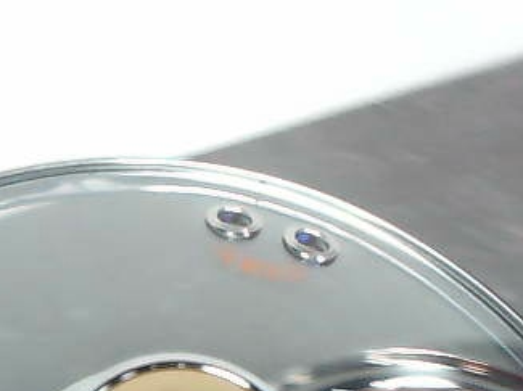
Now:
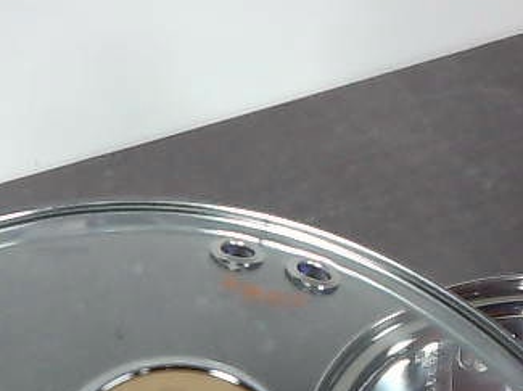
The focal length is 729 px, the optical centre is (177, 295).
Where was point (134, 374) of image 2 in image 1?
moved
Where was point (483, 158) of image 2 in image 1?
hidden
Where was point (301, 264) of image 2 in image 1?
moved
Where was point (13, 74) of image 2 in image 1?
out of view
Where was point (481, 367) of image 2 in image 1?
out of view
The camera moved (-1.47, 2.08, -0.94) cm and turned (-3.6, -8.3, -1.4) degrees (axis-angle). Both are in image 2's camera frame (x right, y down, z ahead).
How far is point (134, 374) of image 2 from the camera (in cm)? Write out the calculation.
Match in image 1: it moved, so can't triangulate
Depth by eye: about 11.8 cm
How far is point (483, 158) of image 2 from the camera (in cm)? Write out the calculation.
Match in image 1: hidden, so can't triangulate
Depth by eye: about 70.3 cm
